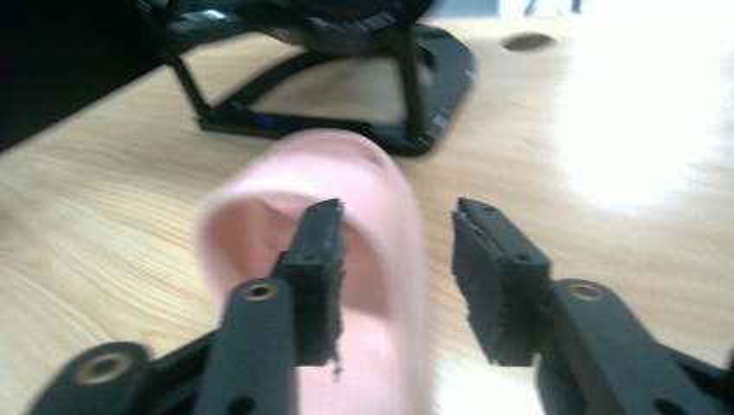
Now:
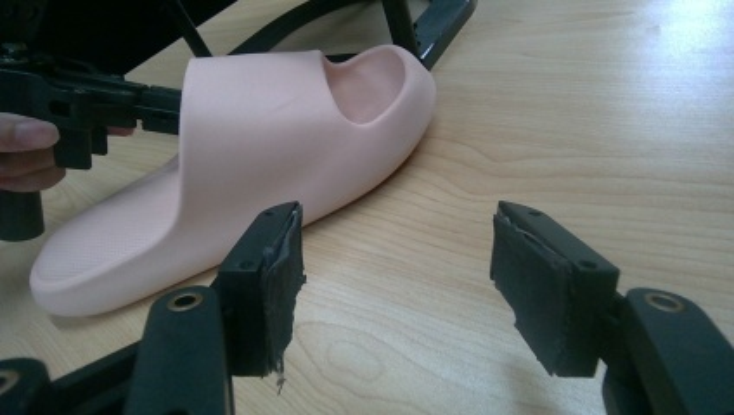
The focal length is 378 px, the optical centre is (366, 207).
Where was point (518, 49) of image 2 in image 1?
[520, 134]
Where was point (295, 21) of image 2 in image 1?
[290, 69]
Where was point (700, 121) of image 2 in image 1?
[696, 237]
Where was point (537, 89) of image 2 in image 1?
[542, 181]
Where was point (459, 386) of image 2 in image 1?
out of view
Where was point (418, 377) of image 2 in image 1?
out of view
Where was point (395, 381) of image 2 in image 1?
out of view
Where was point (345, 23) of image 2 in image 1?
[342, 79]
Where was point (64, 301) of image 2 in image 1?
hidden
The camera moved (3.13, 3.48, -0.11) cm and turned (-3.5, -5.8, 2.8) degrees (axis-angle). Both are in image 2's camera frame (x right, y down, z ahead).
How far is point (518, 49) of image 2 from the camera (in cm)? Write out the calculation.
Same point in image 1: (520, 134)
Lens distortion: small
With the camera's turn undone = (520, 134) rotated by (3.5, 5.8, -2.8) degrees = (565, 97)
Shift in y = 97 - 49 = 48 px
Pixels from centre = 97 - 207 = -110 px
Depth = (focal length * move down - pixels from centre * move ahead) / shift = (378 * 3.48 - (-110) * (-0.11)) / 48 = (1315.44 - 12.1) / 48 = 1303.34 / 48 = 27.2 cm
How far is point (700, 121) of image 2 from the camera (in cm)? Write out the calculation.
Same point in image 1: (696, 237)
Lens distortion: small
With the camera's turn undone = (696, 237) rotated by (3.5, 5.8, -2.8) degrees = (770, 197)
Shift in y = 197 - 121 = 76 px
Pixels from centre = 197 - 207 = -10 px
Depth = (focal length * move down - pixels from centre * move ahead) / shift = (378 * 3.48 - (-10) * (-0.11)) / 76 = (1315.44 - 1.1) / 76 = 1314.34 / 76 = 17.3 cm
